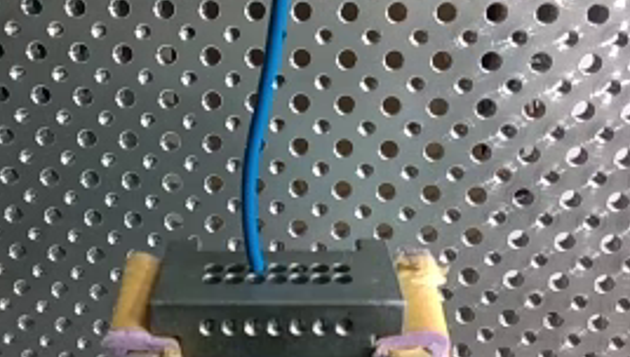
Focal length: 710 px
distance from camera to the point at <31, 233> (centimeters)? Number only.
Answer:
34.5
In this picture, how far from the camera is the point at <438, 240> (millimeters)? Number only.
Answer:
333
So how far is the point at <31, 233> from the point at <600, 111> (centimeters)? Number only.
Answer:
27.1
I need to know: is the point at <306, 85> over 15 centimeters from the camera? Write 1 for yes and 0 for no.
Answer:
1
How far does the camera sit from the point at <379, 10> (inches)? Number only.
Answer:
11.9
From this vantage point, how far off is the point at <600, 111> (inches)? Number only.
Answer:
12.3
